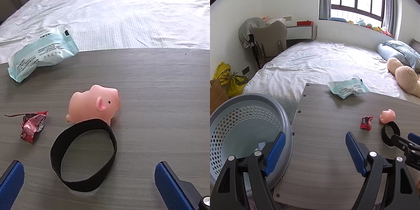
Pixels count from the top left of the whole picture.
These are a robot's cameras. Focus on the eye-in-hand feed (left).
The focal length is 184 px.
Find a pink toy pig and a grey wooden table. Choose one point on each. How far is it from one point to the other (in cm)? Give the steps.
Pink toy pig: pixel (95, 103), depth ~ 15.0 cm
Grey wooden table: pixel (209, 122), depth ~ 14.6 cm
Difference across the image ~ 10.9 cm
Depth difference = 15.0 - 14.6 = 0.4 cm
Straight-line distance = sqrt(difference across the image**2 + depth difference**2) = sqrt(10.9**2 + 0.4**2) = 10.9 cm
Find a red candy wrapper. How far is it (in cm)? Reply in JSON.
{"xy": [33, 126], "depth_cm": 17.6}
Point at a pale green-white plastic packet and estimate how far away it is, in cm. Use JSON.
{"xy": [42, 53], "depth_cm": 23.0}
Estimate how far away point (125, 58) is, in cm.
22.6
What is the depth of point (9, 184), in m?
0.090
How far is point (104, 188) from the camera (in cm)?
13.7
